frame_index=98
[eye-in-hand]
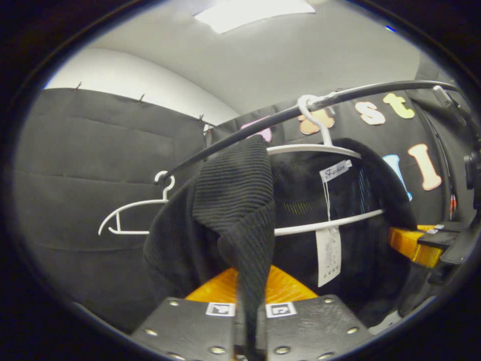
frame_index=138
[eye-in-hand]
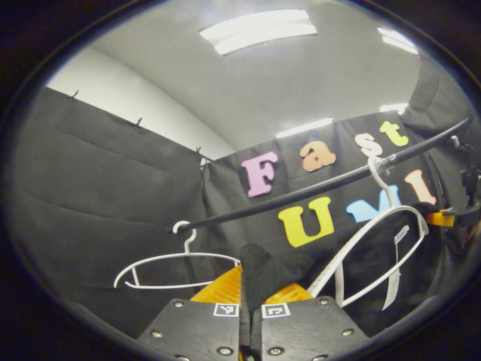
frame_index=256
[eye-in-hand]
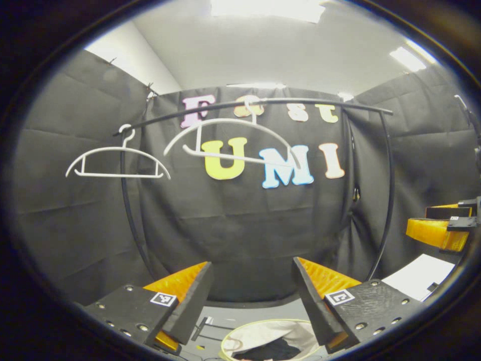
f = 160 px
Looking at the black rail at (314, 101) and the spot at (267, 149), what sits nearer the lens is the black rail at (314, 101).
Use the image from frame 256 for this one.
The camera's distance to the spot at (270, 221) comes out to 1.00 m.
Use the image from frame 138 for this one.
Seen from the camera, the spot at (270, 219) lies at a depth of 0.98 m.
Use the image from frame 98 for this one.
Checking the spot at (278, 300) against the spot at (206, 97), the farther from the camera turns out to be the spot at (206, 97).
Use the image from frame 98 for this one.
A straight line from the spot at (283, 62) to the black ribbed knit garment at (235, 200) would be 2.58 m long.
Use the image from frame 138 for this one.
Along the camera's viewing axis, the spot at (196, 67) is 1.57 m out.
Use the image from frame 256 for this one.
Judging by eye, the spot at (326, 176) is 1.01 m from the camera.
